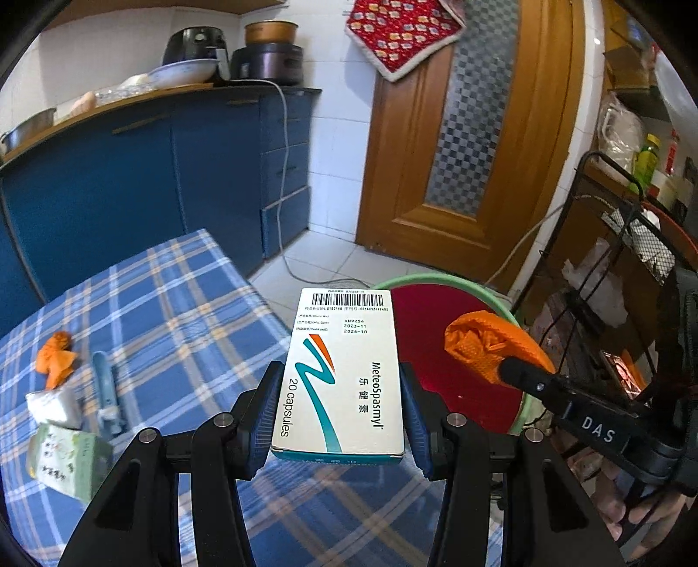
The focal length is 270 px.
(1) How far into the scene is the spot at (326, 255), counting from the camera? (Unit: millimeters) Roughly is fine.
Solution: 1328 millimetres
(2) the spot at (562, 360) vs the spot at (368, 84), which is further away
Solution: the spot at (368, 84)
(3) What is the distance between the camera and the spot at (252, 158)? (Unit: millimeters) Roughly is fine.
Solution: 841 millimetres
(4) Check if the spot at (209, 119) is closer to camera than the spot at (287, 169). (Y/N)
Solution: Y
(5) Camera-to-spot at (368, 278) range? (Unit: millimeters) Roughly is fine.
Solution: 1229 millimetres
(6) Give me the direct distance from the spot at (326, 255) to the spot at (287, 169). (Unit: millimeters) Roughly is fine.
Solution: 466 millimetres
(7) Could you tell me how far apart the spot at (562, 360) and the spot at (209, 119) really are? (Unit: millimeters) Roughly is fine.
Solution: 990 millimetres
